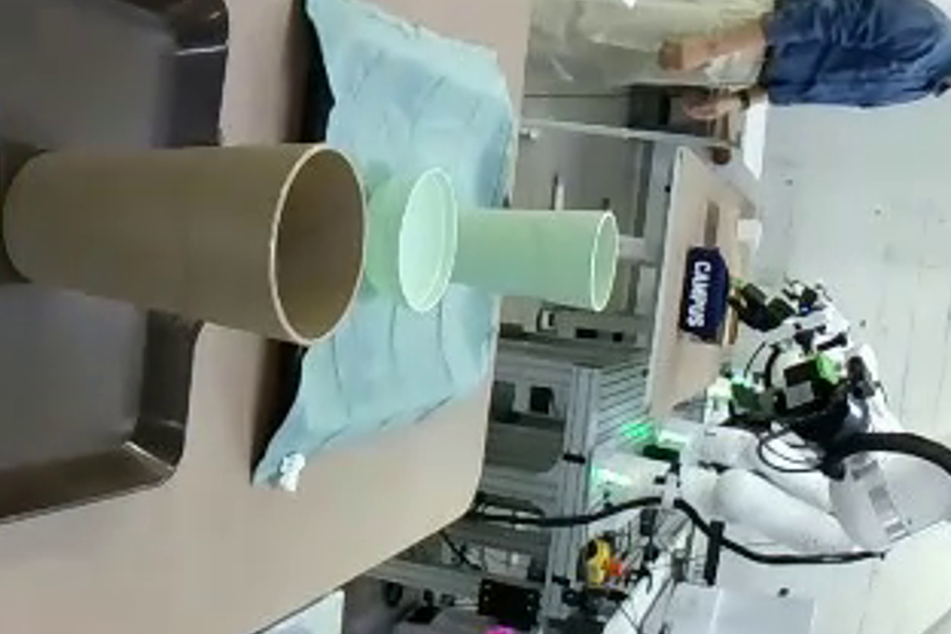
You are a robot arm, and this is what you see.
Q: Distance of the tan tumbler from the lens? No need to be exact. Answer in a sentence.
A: The depth at the tan tumbler is 441 millimeters.
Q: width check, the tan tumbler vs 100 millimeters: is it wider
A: No
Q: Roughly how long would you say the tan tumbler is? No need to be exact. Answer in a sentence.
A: The longest measurement of the tan tumbler is around 169 millimeters.
